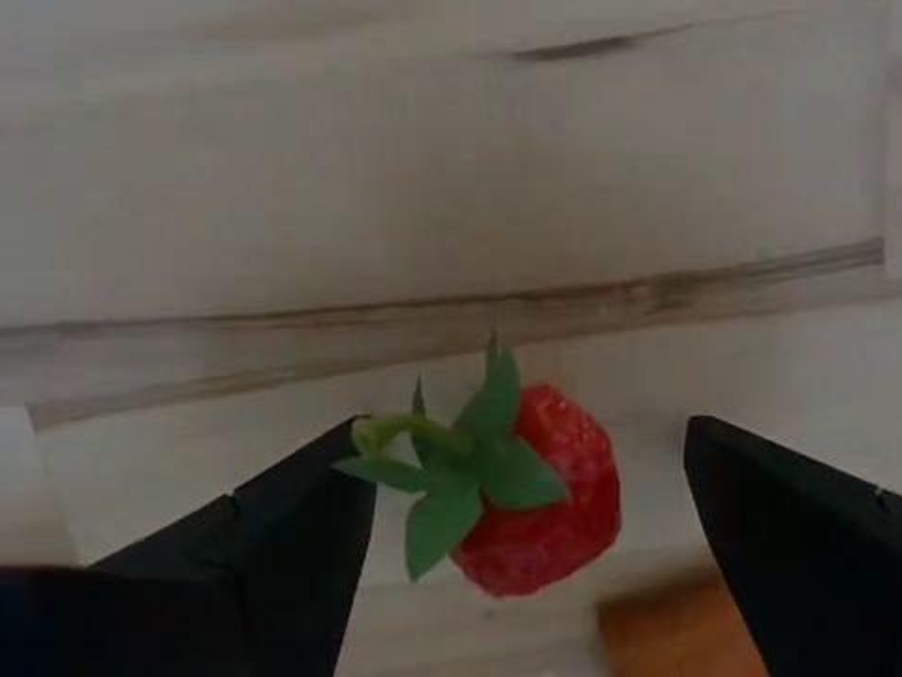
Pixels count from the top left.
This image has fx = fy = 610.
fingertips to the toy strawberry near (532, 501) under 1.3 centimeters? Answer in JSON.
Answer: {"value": false}
